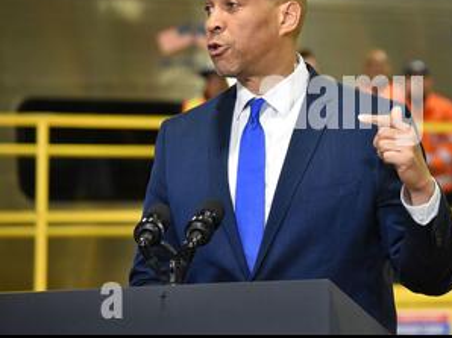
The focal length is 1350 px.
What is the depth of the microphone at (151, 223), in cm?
285.7
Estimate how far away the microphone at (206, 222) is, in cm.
286.3
